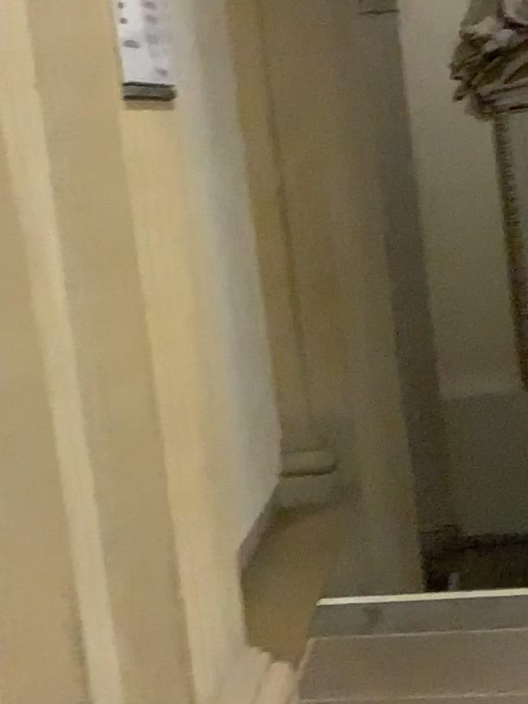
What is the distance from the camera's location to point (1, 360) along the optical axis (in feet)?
8.38

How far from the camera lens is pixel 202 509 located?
3.12 m

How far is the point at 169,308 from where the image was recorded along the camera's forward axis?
9.53ft

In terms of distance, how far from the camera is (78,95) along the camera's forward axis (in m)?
2.69

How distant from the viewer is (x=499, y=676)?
3.62m

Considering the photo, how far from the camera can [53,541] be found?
104 inches

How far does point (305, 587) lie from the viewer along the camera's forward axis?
473 cm
